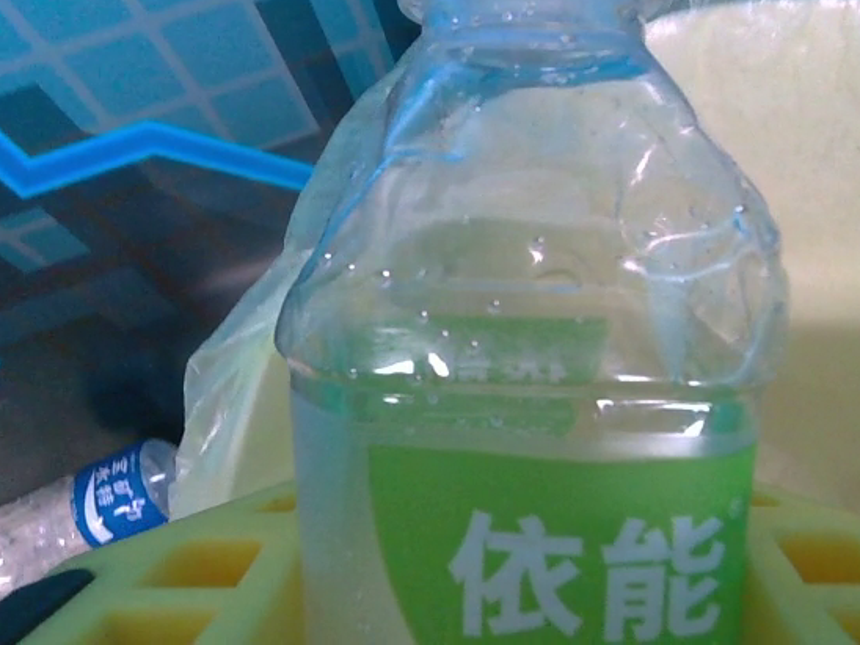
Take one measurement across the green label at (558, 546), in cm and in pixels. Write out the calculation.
True size ≈ 3.6 cm
Endpoints: (381, 545), (743, 548)
Apparent size = √((743 − 381)² + (548 − 545)²) = 362 px
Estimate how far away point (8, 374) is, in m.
0.348
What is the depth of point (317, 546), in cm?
6.0
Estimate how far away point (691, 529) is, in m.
0.057
